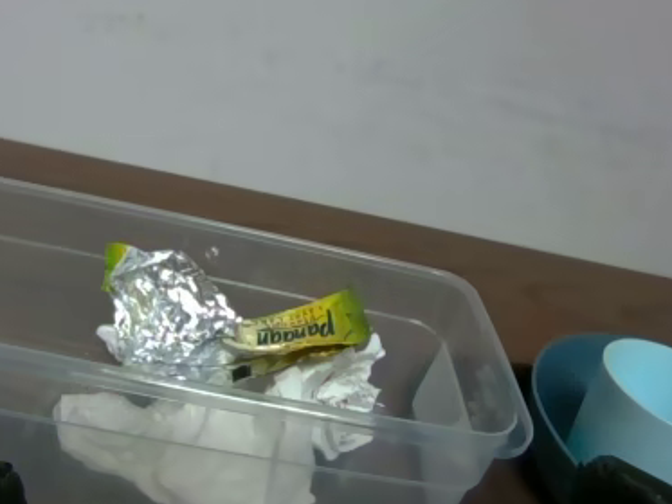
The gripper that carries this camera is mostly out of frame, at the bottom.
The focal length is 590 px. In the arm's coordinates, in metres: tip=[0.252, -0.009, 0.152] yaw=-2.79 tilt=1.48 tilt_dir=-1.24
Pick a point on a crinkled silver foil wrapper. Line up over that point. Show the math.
Crinkled silver foil wrapper: pixel (177, 317)
Going straight down, the gripper lands: below the image
Error right in the image ≈ -0.038 m
Error up in the image ≈ 0.191 m
Image right, in the arm's axes = (cos(yaw), sin(yaw)) = (cos(-2.79), sin(-2.79)) = (-0.939, -0.344)
Image up, in the arm's axes = (-sin(yaw), cos(yaw)) = (0.344, -0.939)
Move = error right × image right + error up × image up = -0.038 × (-0.939, -0.344) + 0.191 × (0.344, -0.939) = (0.101, -0.166) m
Goal = tip + move = (0.252, -0.009) + (0.101, -0.166) = (0.353, -0.175) m
Length of the move = √(0.101² + (-0.166)²) = 0.194 m
Lined up already (within 0.02 m)? 0.194 ≥ 0.02, so no
